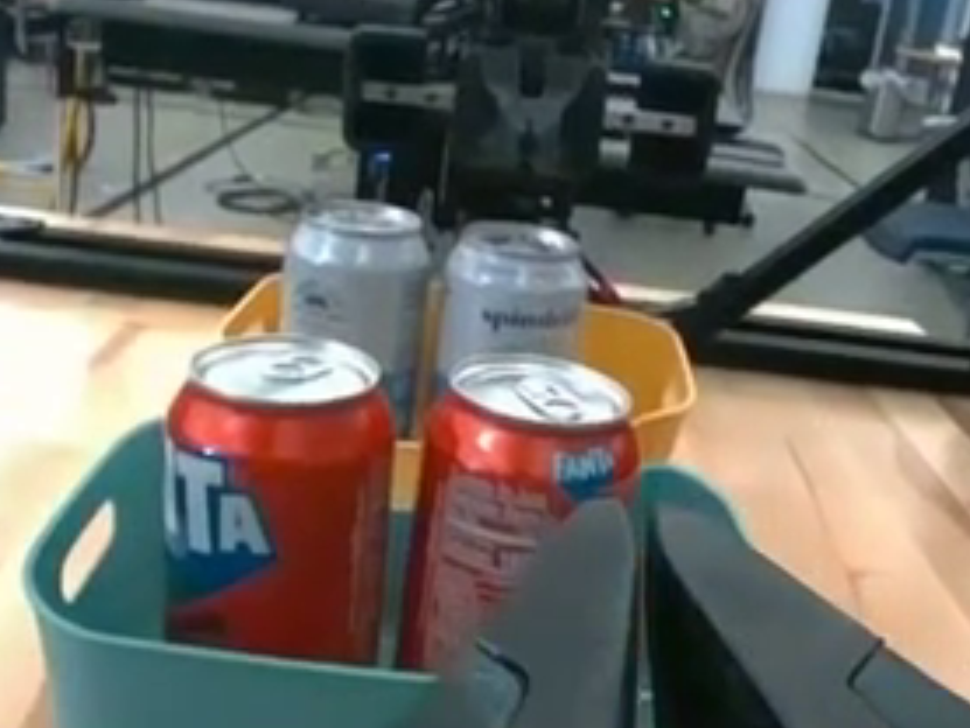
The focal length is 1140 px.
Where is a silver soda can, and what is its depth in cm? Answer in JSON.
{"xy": [362, 264], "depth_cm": 48.6}
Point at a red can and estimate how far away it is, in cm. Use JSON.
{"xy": [274, 428], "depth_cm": 30.1}
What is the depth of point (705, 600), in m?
0.083
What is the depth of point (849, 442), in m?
0.674
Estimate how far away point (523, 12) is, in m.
0.576
